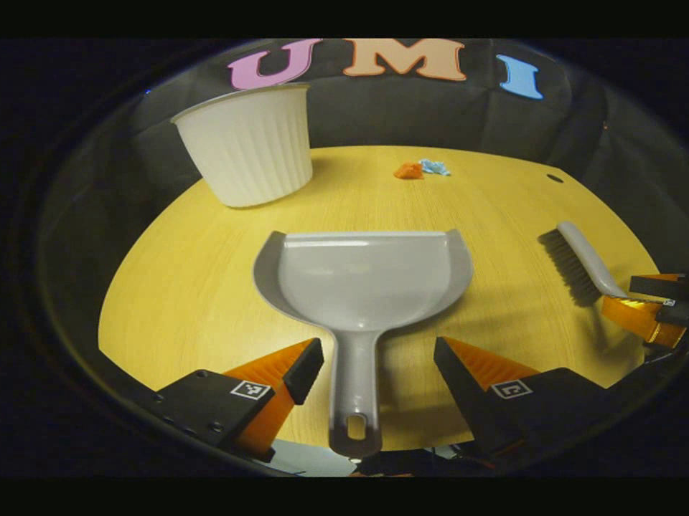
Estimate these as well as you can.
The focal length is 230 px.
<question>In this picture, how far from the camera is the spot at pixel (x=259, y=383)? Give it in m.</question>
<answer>about 0.088 metres</answer>
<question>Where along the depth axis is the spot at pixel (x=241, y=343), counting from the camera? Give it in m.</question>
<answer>about 0.184 metres</answer>
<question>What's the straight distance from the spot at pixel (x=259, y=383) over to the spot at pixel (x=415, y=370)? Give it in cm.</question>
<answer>about 11.7 centimetres</answer>
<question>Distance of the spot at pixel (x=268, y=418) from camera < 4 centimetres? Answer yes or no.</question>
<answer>no</answer>
